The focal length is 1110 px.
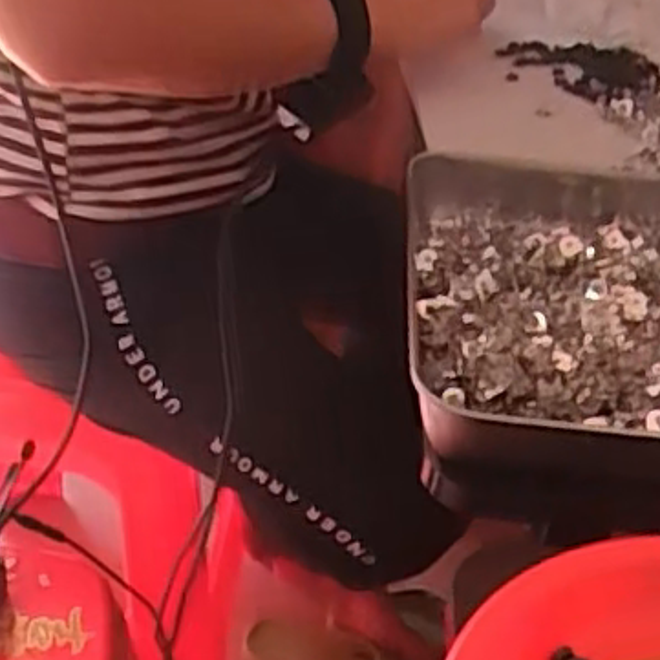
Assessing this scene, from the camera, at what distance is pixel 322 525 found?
85.3 centimetres

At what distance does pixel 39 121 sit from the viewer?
0.824m

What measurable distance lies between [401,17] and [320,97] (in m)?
0.103

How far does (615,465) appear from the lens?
0.487 metres

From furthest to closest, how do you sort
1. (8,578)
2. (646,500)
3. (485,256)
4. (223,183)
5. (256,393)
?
(256,393) > (223,183) > (8,578) > (485,256) > (646,500)

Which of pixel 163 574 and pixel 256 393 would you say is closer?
pixel 163 574

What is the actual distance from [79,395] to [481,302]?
445 millimetres

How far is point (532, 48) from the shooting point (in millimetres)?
910

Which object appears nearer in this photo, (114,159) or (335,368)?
(114,159)

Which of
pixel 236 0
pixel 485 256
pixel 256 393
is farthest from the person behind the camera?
pixel 256 393

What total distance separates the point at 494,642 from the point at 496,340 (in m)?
0.190

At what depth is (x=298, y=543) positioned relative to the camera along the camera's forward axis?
0.902m

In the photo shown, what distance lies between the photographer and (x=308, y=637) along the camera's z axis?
131.7 cm

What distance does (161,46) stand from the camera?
0.717 meters

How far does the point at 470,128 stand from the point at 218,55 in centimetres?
22.0

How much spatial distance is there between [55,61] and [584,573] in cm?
51.7

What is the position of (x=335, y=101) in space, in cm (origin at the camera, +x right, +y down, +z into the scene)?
(0.4, -15.8, 79.3)

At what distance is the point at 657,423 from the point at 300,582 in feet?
2.833

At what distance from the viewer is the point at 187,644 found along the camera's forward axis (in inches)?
51.94

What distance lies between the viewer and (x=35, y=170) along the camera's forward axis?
2.748 feet

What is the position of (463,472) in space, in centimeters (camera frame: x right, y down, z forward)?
(6.1, 6.5, 50.0)

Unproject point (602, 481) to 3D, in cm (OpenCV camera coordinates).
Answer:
(12.3, 6.8, 49.3)
